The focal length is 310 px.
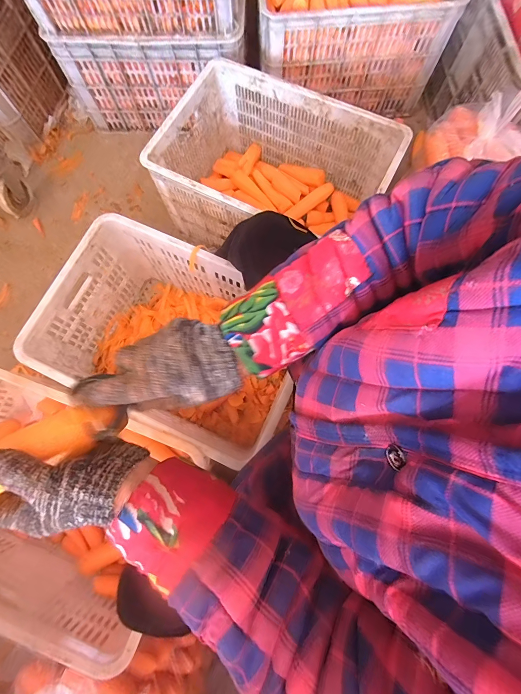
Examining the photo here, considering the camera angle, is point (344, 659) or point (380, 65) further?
point (380, 65)

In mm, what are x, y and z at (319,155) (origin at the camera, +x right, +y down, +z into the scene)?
(164, -533, 880)

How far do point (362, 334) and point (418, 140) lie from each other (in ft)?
3.502

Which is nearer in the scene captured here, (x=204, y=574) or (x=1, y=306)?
(x=204, y=574)

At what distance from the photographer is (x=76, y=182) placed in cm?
103.1

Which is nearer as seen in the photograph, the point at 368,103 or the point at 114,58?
the point at 114,58

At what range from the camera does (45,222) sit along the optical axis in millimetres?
972

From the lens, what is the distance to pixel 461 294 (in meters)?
0.163

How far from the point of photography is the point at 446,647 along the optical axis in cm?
13.5

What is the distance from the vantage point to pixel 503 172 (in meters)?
0.212

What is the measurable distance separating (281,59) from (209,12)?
0.219m

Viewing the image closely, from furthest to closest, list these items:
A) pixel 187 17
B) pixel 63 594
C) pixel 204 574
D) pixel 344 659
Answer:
pixel 187 17
pixel 63 594
pixel 204 574
pixel 344 659

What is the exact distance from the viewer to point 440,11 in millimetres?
802

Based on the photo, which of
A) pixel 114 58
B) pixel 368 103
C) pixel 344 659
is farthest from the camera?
pixel 368 103

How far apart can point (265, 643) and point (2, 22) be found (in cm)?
145.8

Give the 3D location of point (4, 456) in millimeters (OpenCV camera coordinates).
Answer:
(-190, 81, 232)

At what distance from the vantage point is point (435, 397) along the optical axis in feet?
0.625

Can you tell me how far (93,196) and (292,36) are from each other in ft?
2.381

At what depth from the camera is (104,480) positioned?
0.781 feet

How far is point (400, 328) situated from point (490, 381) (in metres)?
0.054

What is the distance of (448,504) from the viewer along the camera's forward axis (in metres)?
0.156

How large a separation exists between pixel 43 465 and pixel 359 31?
1.176 metres

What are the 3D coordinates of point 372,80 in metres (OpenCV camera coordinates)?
(0.336, -0.798, 0.952)
